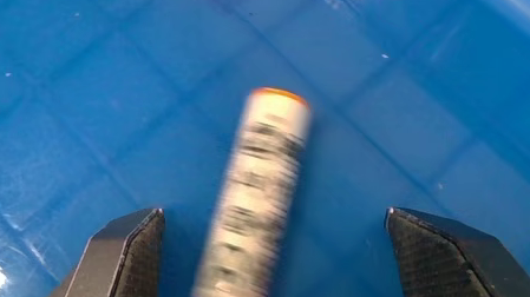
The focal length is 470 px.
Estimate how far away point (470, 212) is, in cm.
10.7
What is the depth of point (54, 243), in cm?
10.8
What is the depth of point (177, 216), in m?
0.112
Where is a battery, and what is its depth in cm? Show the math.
Position in the image: (247, 231)
Edge pixels: (222, 193), (288, 209)
Span in the image = √((288 - 222)² + (209 - 193)²) = 68 px
Actual span ≈ 1.5 cm
Depth = focal length × actual span / span in the image = 470 × 1.5 / 68 = 10.4 cm
